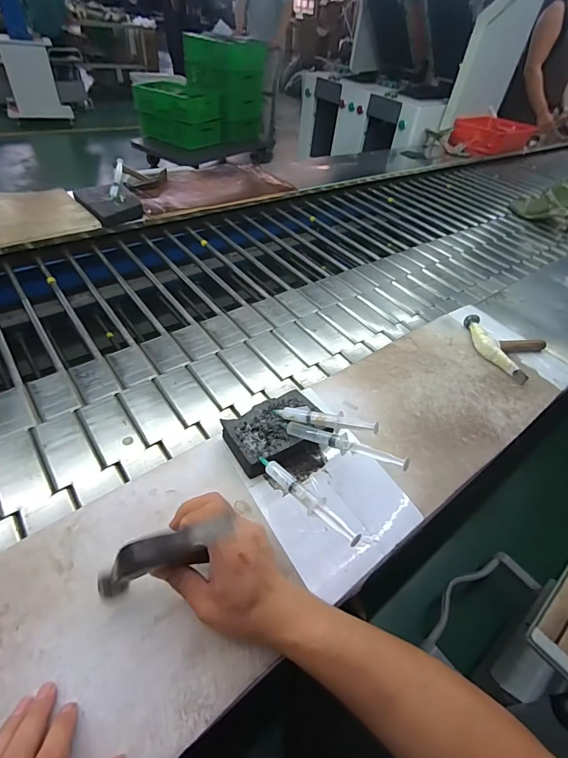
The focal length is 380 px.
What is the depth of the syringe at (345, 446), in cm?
46.1
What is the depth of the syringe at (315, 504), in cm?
42.0
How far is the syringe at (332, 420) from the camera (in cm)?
48.9
